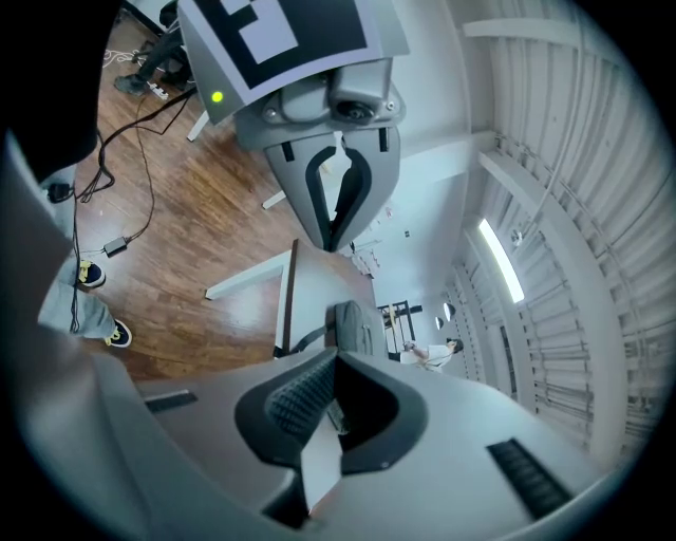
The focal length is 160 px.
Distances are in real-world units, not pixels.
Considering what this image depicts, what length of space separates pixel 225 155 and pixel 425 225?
11.146 feet

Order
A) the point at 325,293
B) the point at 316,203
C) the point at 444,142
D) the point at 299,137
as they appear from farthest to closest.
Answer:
1. the point at 444,142
2. the point at 325,293
3. the point at 316,203
4. the point at 299,137

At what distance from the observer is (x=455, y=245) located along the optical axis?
3559 mm

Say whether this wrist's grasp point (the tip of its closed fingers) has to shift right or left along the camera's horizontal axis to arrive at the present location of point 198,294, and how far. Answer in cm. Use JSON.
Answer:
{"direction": "left", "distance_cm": 77.2}

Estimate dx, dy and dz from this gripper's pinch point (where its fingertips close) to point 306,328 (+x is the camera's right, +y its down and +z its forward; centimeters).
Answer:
(-7.9, 11.0, 30.8)

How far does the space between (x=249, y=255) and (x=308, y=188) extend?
1224 mm

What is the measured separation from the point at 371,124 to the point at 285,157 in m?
0.06

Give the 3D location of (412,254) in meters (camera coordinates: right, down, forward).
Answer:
(1.809, -0.338, 3.709)

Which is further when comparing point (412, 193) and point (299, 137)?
point (412, 193)

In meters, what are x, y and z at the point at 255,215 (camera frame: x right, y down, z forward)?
(-0.730, -0.464, 1.274)

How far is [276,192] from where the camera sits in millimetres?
1609

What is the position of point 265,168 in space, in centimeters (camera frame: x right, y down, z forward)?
(-80.6, -110.1, 151.9)

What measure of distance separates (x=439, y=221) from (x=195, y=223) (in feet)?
12.30

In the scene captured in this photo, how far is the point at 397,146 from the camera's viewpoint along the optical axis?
0.287 feet

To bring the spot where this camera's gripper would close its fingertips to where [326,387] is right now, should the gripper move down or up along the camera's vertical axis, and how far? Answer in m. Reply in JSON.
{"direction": "down", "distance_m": 0.023}

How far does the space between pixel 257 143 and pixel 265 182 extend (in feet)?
5.81

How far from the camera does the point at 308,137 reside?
8.2 centimetres

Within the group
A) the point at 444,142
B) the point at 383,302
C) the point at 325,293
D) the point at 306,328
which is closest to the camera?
the point at 306,328

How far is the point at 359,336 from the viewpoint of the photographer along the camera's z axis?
1.697 feet

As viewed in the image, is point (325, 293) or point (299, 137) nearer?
point (299, 137)

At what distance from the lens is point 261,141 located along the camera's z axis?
7.9 centimetres

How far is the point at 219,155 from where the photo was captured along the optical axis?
98.7cm

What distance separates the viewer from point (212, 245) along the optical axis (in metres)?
0.87

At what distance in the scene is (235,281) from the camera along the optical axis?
2.027 feet

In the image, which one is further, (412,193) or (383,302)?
(383,302)

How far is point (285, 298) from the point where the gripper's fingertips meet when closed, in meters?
0.36

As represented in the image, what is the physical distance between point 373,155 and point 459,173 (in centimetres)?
314.5
